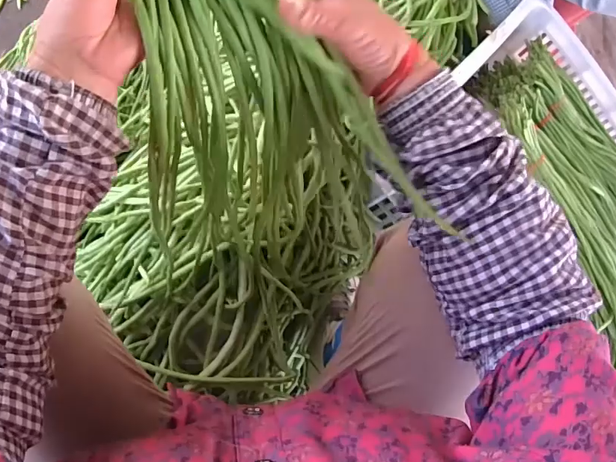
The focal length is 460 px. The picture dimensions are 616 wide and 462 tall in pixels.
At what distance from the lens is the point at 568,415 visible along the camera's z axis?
20.5 cm

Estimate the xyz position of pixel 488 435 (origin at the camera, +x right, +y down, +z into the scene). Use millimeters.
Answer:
(117, 128, 251)

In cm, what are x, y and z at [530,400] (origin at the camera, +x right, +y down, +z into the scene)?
(13.1, 9.9, 23.1)

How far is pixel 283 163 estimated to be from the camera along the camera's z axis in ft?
1.104

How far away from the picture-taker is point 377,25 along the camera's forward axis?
26.1 centimetres

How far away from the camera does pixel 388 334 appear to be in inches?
15.68

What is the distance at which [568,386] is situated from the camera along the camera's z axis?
0.727 ft

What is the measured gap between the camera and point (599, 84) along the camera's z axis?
0.642 m

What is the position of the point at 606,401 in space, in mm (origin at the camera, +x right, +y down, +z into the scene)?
(173, 100, 208)

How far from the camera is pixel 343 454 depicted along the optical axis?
0.253 meters

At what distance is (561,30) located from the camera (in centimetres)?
62.4

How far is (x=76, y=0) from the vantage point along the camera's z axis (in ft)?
0.646
